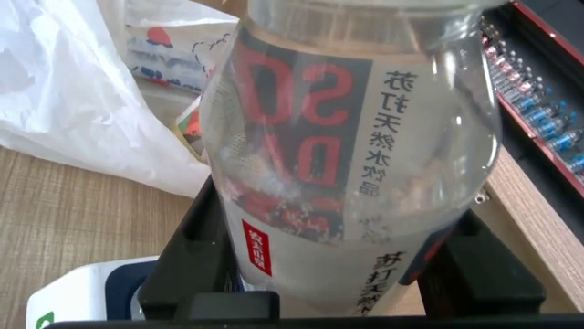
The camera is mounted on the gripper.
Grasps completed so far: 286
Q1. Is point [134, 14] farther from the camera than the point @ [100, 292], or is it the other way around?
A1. I think point [134, 14].

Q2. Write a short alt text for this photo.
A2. A clear bottle with Chinese writing on it is seen up close at a gripper, with a white plastic bag behind it.

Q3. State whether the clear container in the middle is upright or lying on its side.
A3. It looks upright.

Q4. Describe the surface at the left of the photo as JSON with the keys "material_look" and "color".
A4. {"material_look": "wood grain", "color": "brown"}

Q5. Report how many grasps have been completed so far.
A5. 286 grasps

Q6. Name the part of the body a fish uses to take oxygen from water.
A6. A fish uses its gills to take oxygen from water.

